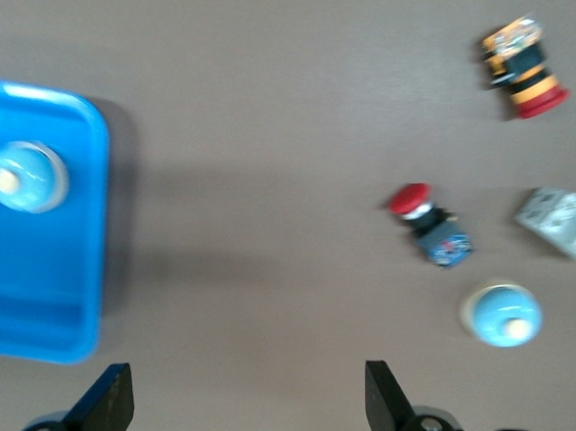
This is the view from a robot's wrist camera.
Q: Checking: how far is the pale blue bell at <25, 176> from my camera right now? Tell me briefly.
A: That's 0.334 m.
Q: camera to the tray at <6, 316> distance pls
Tell me briefly.
A: I'd estimate 0.401 m.
Q: Depth of pixel <257, 69> from the viewer? Tell me briefly.
A: The camera is 0.354 m from pixel <257, 69>.
Q: Along the viewing direction, how far away is pixel <354, 317>? Tell me briefly.
A: Roughly 0.405 m.
